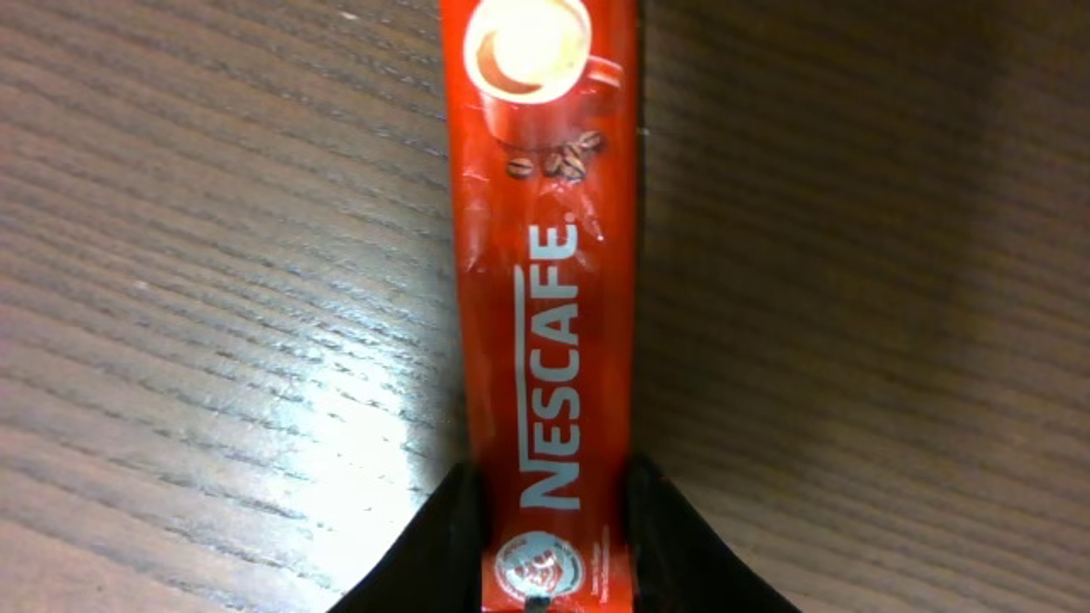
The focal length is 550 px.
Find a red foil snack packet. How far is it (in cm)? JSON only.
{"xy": [539, 53], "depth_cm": 7.7}
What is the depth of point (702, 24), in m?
0.091
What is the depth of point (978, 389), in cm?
10.2
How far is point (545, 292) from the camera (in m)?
0.083
